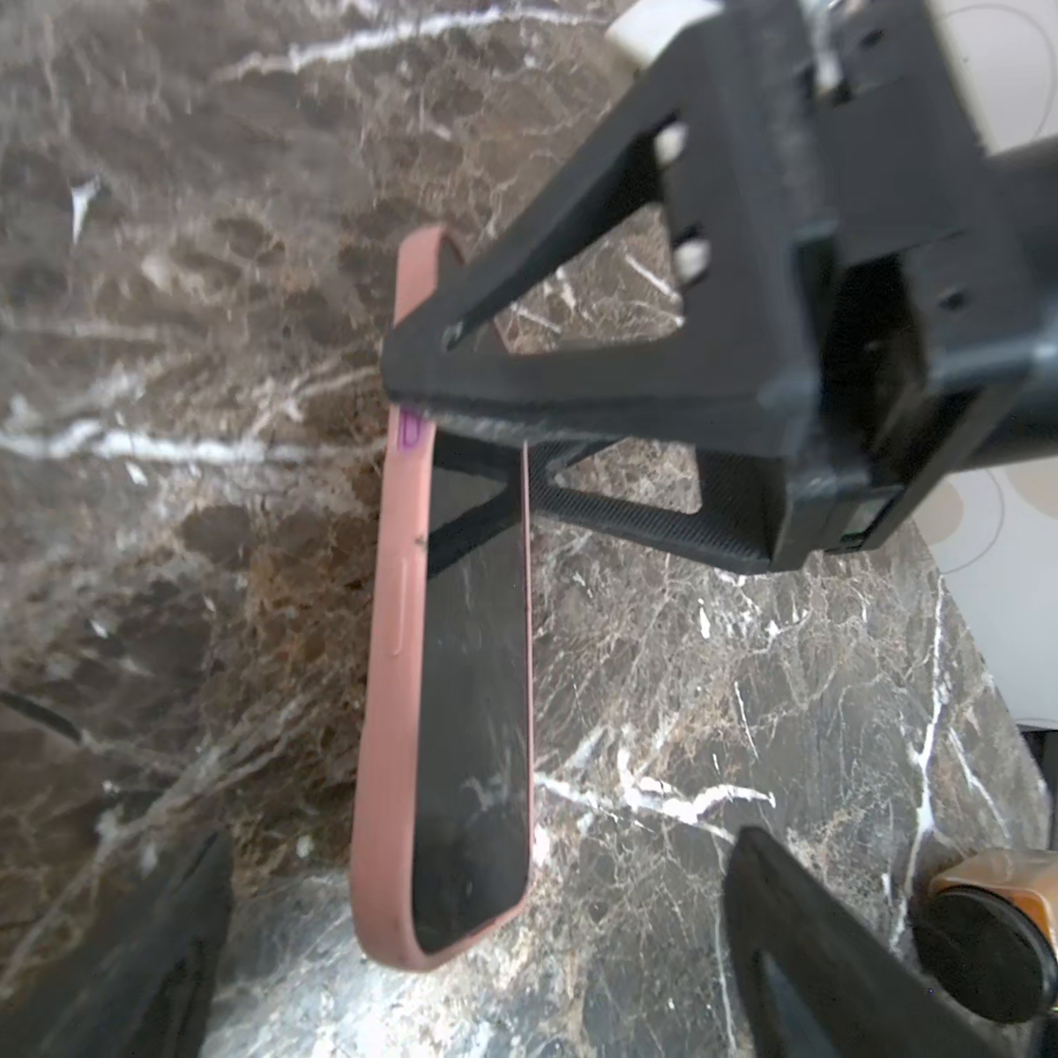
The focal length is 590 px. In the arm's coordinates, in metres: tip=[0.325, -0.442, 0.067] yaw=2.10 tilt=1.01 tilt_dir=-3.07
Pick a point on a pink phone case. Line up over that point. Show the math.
Pink phone case: at (383, 831)
Where the gripper would land: (431, 866)
Offset right in the picture ~ -0.009 m
Offset up in the picture ~ 0.006 m
Picture right, in the arm's axes = (cos(yaw), sin(yaw)) = (cos(2.10), sin(2.10)) = (-0.505, 0.863)
Picture up, in the arm's axes = (-sin(yaw), cos(yaw)) = (-0.863, -0.505)
Move = offset right * picture right + offset up * picture up = -0.009 * (-0.505, 0.863) + 0.006 * (-0.863, -0.505) = (-0.001, -0.011) m
New position = tip + move = (0.325, -0.442) + (-0.001, -0.011) = (0.324, -0.453) m
Distance to move = sqrt((-0.001)**2 + (-0.011)**2) = 0.011 m
Lined up before moving (within 0.02 m)? 0.011 < 0.02, so yes
